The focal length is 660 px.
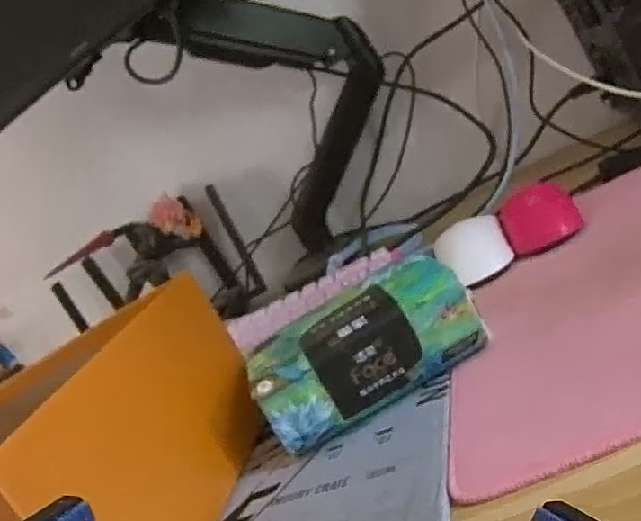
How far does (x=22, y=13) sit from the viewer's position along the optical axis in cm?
57.9

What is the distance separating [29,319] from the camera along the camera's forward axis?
3.253 feet

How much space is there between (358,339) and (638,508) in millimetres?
190

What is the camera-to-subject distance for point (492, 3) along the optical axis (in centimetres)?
73.0

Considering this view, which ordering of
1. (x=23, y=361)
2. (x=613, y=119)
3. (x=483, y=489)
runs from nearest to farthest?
(x=483, y=489), (x=613, y=119), (x=23, y=361)

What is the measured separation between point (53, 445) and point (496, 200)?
1.656 ft

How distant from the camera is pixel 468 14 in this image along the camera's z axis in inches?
26.86

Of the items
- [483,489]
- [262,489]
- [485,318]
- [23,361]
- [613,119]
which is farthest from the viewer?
[23,361]

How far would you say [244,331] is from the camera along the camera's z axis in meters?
0.630

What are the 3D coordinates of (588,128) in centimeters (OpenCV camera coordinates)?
(31.2, -16.1, 74.1)

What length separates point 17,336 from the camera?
100.6 cm

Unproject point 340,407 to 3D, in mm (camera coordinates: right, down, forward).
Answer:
(11, 81, 369)

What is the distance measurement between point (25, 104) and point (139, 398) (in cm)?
39.8

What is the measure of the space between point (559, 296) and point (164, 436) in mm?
245

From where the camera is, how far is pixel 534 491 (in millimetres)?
245

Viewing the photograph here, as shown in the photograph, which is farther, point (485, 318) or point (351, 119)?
point (351, 119)

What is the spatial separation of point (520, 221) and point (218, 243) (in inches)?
19.50

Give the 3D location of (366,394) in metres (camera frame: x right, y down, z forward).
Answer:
(0.026, 0.074, 0.370)

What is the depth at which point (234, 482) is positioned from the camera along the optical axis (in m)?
0.390

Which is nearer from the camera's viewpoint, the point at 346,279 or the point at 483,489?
the point at 483,489

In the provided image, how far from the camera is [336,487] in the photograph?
32.5 cm

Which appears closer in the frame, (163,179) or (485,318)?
(485,318)

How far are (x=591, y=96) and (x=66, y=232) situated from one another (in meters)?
0.726
